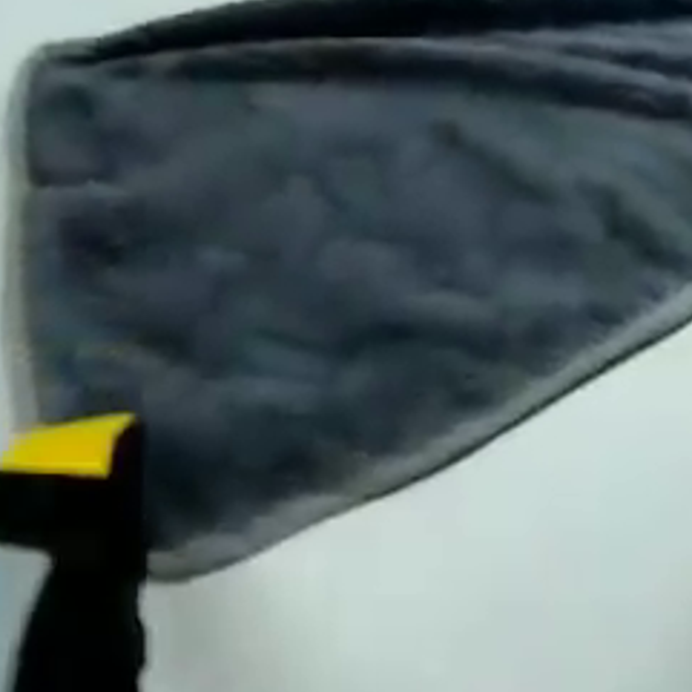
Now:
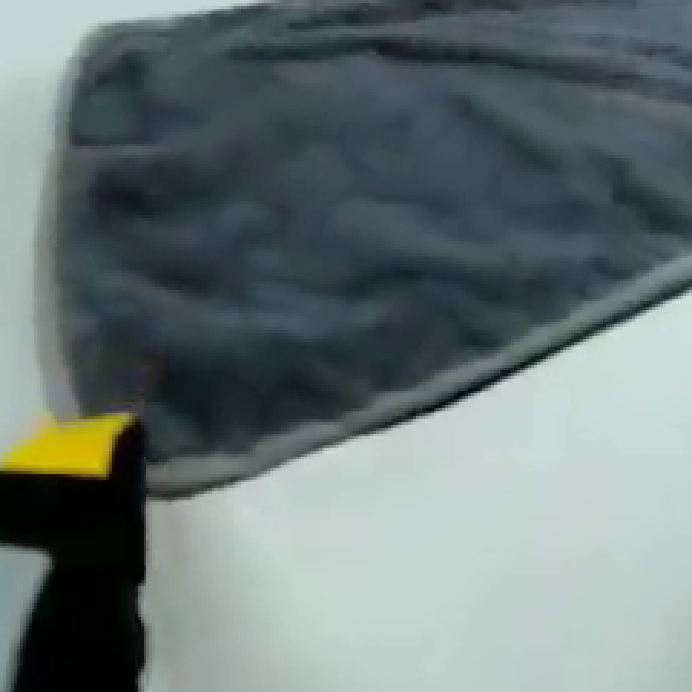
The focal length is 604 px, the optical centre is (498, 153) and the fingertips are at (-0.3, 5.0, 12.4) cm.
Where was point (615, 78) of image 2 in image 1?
[605, 93]
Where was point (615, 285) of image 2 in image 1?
[610, 330]
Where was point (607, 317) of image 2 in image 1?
[602, 363]
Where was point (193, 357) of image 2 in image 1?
[182, 435]
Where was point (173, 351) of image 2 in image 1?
[161, 429]
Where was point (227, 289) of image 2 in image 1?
[210, 348]
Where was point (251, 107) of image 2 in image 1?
[228, 131]
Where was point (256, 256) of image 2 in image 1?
[239, 304]
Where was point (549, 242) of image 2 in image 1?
[542, 284]
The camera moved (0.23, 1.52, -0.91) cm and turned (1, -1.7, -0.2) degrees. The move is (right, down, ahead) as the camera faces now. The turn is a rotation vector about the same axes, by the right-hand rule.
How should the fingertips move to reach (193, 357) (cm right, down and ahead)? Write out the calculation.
In image 1: (182, 435)
Lens distortion: too large to triangulate
Depth ~ 13.5 cm
Right of the camera ~ -7.8 cm
Down from the camera ~ 5.2 cm
From the fingertips = (right, down, depth) - fingertips = (-7.8, 5.2, 13.5) - (-0.3, 5.0, 12.4) = (-7.5, 0.2, 1.1) cm
If I closed now, would that point be between the fingertips? no
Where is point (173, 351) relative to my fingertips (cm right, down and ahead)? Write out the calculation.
In image 1: (161, 429)
Lens distortion: too large to triangulate
Depth ~ 13.6 cm
Right of the camera ~ -8.5 cm
Down from the camera ~ 5.2 cm
From the fingertips = (right, down, depth) - fingertips = (-8.5, 5.2, 13.6) - (-0.3, 5.0, 12.4) = (-8.2, 0.2, 1.2) cm
If I closed now, would that point be between the fingertips? no
